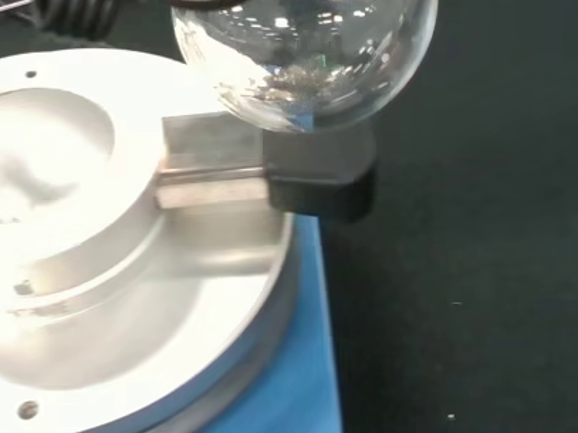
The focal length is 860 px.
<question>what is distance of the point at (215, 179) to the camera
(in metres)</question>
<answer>0.237 metres</answer>
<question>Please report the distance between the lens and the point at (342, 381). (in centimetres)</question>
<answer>32.2 centimetres</answer>
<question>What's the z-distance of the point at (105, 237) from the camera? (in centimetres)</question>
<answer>22.4 centimetres</answer>
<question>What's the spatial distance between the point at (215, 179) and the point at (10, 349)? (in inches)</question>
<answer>2.8 inches</answer>
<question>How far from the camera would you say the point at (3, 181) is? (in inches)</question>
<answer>9.9 inches</answer>
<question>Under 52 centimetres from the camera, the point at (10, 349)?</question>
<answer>yep</answer>
